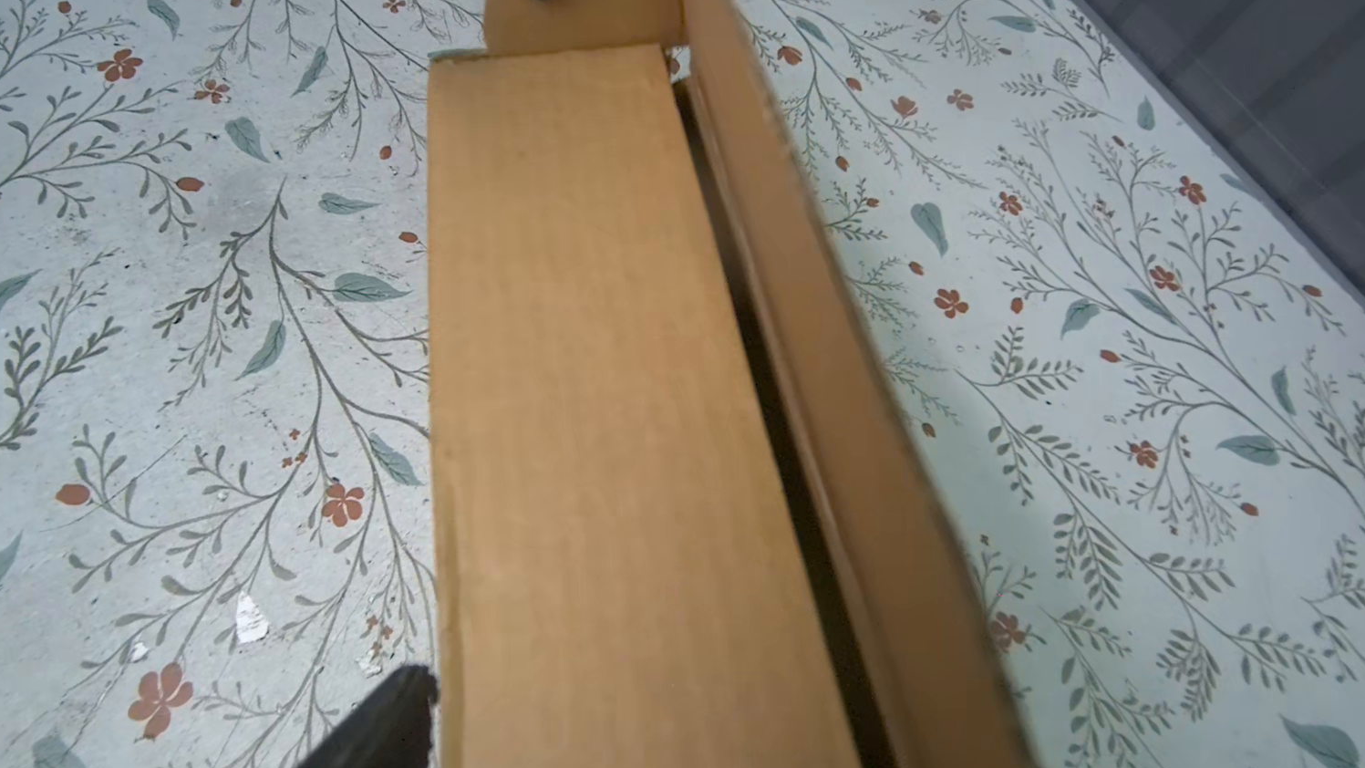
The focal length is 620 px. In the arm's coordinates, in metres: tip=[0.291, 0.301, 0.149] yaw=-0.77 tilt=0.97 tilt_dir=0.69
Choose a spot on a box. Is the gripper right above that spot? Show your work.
Box: at (743, 623)
Where the gripper would land: (664, 699)
Error right in the image ≈ 0.006 m
Error up in the image ≈ 0.008 m
Image right, in the arm's axes = (cos(yaw), sin(yaw)) = (cos(-0.77), sin(-0.77)) = (0.718, -0.696)
Image up, in the arm's axes = (-sin(yaw), cos(yaw)) = (0.696, 0.718)
Move = error right × image right + error up × image up = 0.006 × (0.718, -0.696) + 0.008 × (0.696, 0.718) = (0.010, 0.002) m
New position = tip + move = (0.291, 0.301) + (0.010, 0.002) = (0.301, 0.303) m
Length of the move = √(0.010² + 0.002²) = 0.010 m
Lined up (within 0.02 m)? 0.010 < 0.02, so yes
